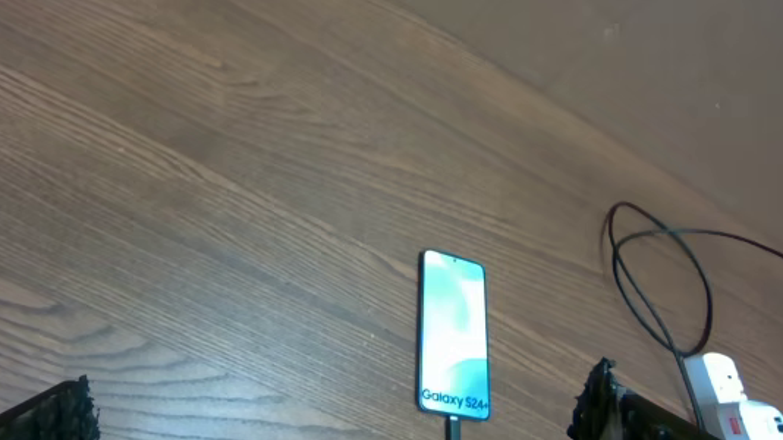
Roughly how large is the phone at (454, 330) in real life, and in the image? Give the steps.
True size ≈ 15.3 cm
Opposite edges: (454, 255), (454, 414)
Size in pixels = 414 - 255 = 159 px
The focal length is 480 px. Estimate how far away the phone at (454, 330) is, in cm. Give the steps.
Distance = focal length * true size / size in pixels = 480 * 15.3 / 159 = 46.2 cm
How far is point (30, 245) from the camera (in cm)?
34.9
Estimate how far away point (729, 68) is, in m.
0.597
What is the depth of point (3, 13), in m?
0.412
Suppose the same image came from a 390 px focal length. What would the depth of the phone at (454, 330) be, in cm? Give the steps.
Distance = focal length * true size / size in pixels = 390 * 15.3 / 159 = 37.5 cm
